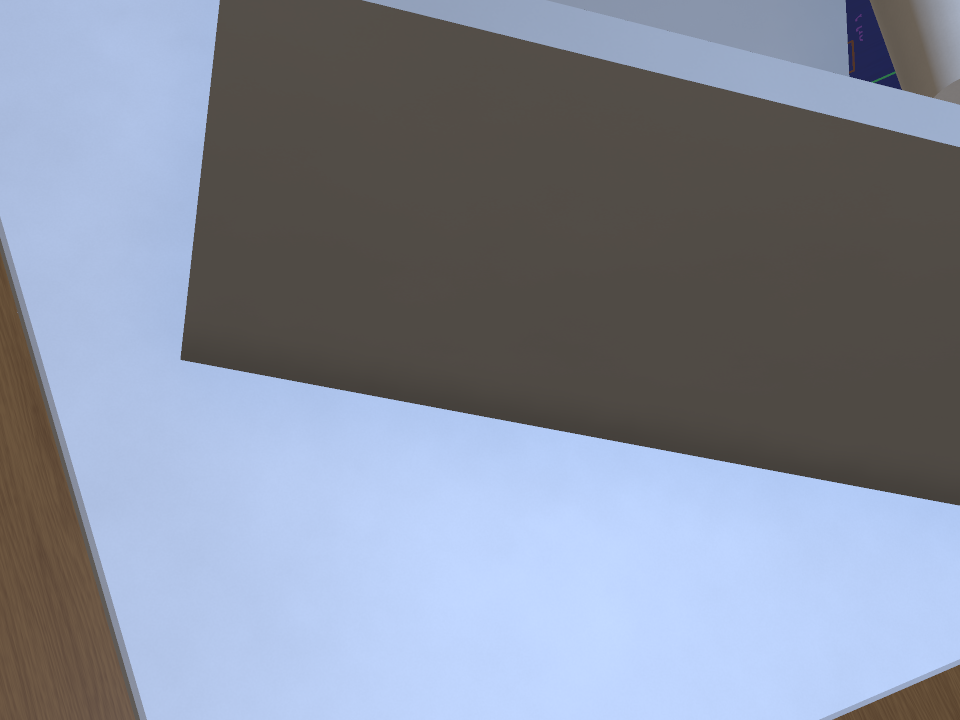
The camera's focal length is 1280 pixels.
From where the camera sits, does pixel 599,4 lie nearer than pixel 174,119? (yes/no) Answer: no
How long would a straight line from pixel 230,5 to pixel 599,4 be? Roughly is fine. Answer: ~13 inches
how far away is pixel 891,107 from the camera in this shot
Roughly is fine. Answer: ~13 inches
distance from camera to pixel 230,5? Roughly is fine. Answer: ~12 inches
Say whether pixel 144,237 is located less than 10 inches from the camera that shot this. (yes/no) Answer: no
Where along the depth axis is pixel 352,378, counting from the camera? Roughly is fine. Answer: ~19 inches
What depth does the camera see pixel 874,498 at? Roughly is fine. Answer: ~21 inches
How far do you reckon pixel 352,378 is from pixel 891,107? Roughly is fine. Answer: ~9 inches
